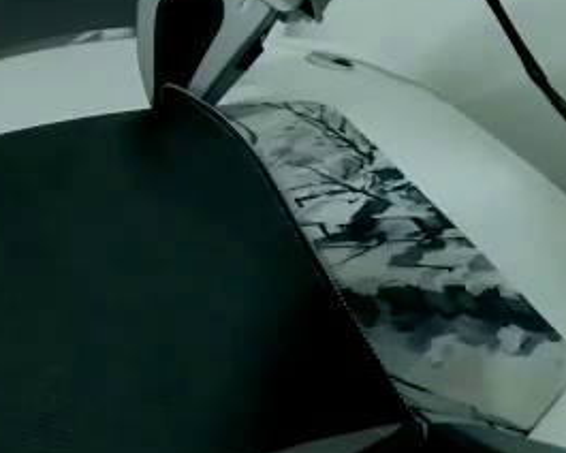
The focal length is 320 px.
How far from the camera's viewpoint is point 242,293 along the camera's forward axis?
0.453ft

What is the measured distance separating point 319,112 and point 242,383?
234 mm

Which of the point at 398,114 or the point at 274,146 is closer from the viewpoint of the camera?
the point at 274,146

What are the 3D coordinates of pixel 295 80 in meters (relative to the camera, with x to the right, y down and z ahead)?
(0.007, -0.153, 0.341)

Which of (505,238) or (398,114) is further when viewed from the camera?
(398,114)

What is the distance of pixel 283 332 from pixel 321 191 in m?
0.096

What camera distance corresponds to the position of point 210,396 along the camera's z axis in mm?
116

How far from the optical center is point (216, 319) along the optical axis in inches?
5.23

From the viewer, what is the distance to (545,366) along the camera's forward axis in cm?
10.7

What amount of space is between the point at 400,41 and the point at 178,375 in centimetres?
48.6

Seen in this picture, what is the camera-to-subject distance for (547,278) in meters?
0.149

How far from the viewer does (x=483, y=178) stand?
232mm

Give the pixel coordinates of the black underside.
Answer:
(30,327)

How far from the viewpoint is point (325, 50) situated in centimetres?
45.7

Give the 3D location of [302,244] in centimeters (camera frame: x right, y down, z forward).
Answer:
(0.9, 0.8, 15.7)

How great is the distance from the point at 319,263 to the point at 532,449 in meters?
0.116

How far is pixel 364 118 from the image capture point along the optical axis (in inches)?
11.22

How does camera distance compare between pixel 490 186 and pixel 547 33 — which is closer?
pixel 490 186
